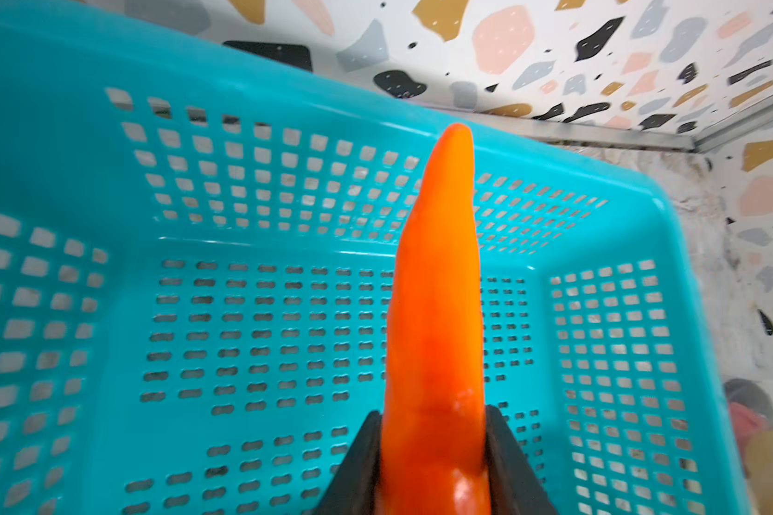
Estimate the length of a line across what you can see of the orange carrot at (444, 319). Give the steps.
Real span ≈ 2.4 cm
Edges: (387, 322), (482, 318)
Apparent span = √((482 - 387)² + (322 - 318)²) = 95 px
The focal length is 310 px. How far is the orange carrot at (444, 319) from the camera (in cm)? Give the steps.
Distance from the camera = focal length · real span / apparent span = 310 · 2.4 / 95 = 7.8 cm
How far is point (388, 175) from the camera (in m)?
0.159
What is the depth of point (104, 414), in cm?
14.3
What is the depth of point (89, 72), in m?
0.096
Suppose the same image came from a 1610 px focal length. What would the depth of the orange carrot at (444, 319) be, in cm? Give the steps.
Distance from the camera = focal length · real span / apparent span = 1610 · 2.4 / 95 = 40.7 cm
